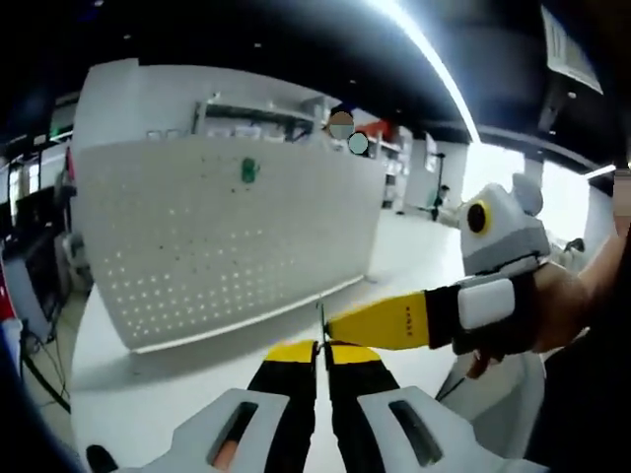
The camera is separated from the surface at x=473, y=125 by 281 centimeters.
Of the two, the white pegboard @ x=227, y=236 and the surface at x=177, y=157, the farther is the white pegboard @ x=227, y=236.
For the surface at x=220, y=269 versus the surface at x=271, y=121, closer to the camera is the surface at x=220, y=269.
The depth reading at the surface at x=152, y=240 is 25 centimeters.
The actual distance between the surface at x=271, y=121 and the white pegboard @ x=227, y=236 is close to 285 centimeters.
